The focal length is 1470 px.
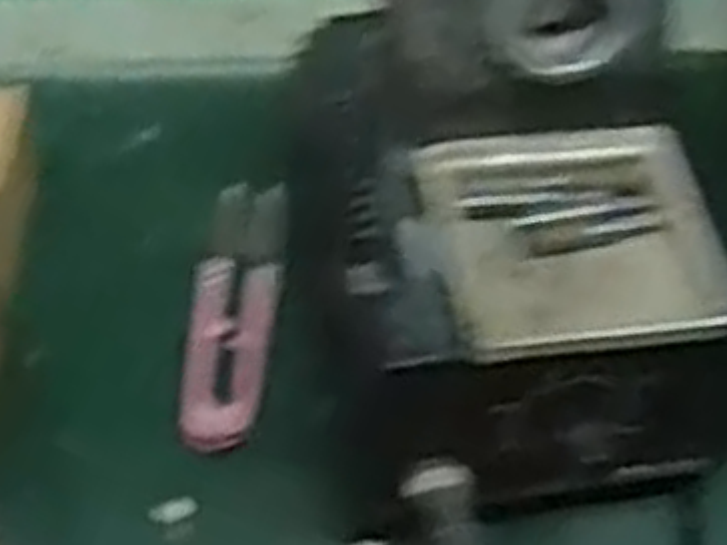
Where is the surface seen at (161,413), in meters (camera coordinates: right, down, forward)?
(-0.065, 0.045, 0.476)

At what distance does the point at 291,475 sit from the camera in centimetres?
47.1

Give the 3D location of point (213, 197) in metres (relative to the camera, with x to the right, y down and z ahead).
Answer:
(-0.054, -0.027, 0.523)

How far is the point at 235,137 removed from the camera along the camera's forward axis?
53.8cm

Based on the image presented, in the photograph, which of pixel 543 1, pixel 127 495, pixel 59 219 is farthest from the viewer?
pixel 59 219

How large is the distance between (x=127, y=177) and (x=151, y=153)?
13 millimetres

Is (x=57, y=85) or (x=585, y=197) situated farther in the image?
(x=57, y=85)

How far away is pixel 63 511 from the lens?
45.2 centimetres

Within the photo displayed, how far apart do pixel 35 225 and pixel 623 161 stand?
0.207m

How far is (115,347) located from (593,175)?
0.171 meters

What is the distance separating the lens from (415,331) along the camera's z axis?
1.268ft

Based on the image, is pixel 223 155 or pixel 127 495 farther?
pixel 223 155

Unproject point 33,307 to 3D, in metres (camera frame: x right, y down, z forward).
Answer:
(-0.110, 0.012, 0.490)

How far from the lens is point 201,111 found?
544 millimetres

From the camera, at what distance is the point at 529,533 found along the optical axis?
1.533 feet

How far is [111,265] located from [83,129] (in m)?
0.056

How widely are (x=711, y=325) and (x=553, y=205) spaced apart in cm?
5.5

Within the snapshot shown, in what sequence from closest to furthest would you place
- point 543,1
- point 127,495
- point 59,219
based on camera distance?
point 543,1 < point 127,495 < point 59,219

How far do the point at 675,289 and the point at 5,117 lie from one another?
22.0cm

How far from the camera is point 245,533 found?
1.507 ft

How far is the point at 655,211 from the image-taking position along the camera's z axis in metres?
0.412

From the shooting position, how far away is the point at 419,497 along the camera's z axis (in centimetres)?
42.6

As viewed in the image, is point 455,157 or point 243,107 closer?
point 455,157
